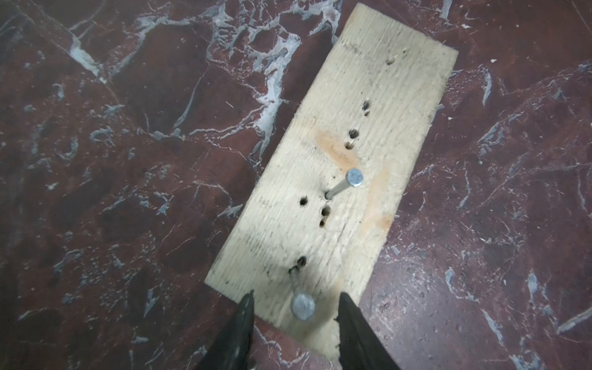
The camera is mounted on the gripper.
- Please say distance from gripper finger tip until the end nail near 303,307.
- 3.1 centimetres
